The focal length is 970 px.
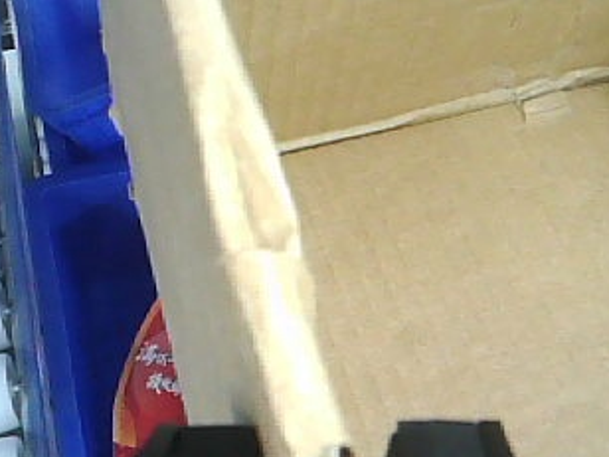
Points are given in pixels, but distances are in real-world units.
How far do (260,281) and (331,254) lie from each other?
9.05 inches

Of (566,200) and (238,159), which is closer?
(238,159)

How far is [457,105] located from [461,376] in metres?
0.11

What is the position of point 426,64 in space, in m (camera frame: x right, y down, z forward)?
(0.042, -0.057, 0.340)

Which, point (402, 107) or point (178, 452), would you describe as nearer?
point (178, 452)

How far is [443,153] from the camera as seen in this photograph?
0.36 meters

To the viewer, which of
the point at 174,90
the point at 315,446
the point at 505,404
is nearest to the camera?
the point at 315,446

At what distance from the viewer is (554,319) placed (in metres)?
0.33

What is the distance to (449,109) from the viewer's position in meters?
0.37

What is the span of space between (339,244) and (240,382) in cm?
22.9

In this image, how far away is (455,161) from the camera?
0.36 meters

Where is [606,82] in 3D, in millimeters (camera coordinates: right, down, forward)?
(119, -58, 386)

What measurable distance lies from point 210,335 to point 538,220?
242 mm

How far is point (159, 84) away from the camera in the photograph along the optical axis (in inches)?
5.69

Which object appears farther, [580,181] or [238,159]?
[580,181]

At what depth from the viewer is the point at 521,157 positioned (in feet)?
1.20

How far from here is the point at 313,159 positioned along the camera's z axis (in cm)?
35.5

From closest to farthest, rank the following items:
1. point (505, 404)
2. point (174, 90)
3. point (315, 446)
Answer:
point (315, 446) < point (174, 90) < point (505, 404)

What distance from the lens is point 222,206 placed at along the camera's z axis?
0.11 metres

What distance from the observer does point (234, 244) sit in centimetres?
11.1

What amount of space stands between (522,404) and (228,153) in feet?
0.73

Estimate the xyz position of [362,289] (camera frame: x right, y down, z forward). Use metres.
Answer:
(0.020, 0.021, 0.332)

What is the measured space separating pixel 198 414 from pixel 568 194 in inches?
9.35
